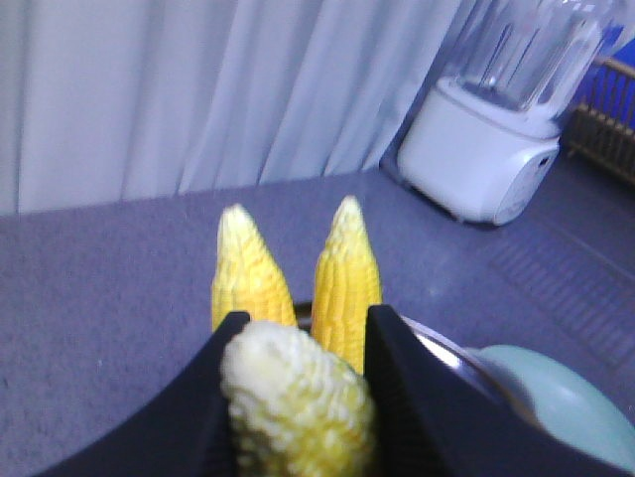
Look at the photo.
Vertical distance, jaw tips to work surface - 26.6 centimeters.
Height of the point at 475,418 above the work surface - 30.0 centimeters.
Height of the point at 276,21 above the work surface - 22.2 centimeters.
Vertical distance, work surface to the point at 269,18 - 22.4 centimeters.
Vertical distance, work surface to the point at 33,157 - 6.4 centimeters.
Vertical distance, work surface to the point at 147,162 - 4.4 centimeters.
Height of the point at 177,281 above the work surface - 0.0 centimeters.
